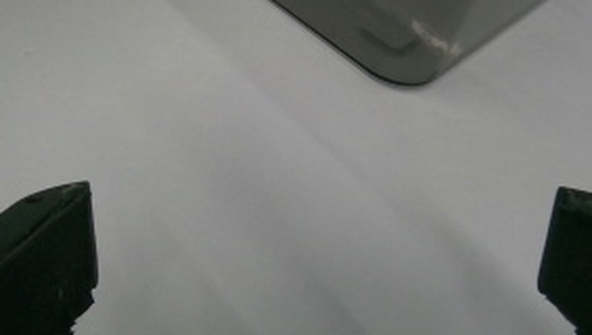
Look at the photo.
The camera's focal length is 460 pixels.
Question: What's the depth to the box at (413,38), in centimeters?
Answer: Somewhere near 21.1 centimeters.

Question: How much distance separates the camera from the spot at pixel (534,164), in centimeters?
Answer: Roughly 17.9 centimeters.

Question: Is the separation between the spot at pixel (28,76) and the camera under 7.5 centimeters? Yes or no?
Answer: No.

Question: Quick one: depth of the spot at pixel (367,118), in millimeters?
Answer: Around 178 millimeters.

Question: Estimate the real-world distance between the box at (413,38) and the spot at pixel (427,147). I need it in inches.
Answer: About 2.5 inches apart.

